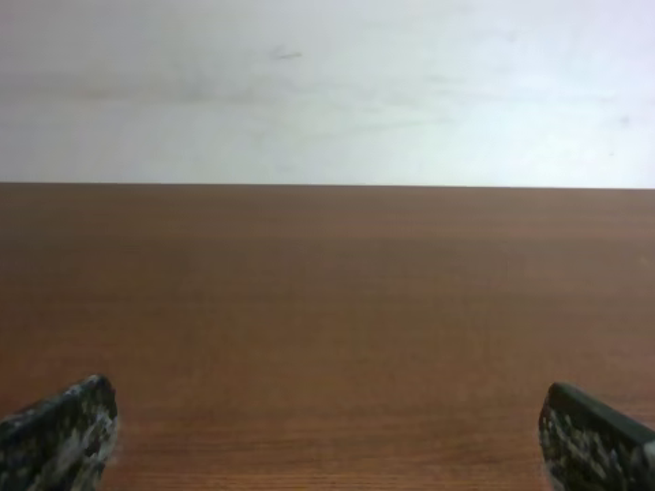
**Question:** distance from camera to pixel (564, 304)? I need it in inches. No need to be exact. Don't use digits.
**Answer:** sixteen inches

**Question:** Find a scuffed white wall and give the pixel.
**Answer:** (336, 82)

